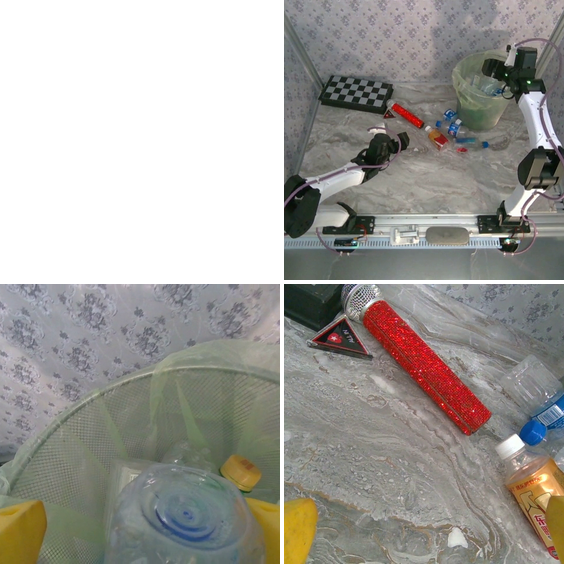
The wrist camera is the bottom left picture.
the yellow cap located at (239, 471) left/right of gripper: Right
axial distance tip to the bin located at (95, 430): 13.6cm
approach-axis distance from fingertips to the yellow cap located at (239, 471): 8.6cm
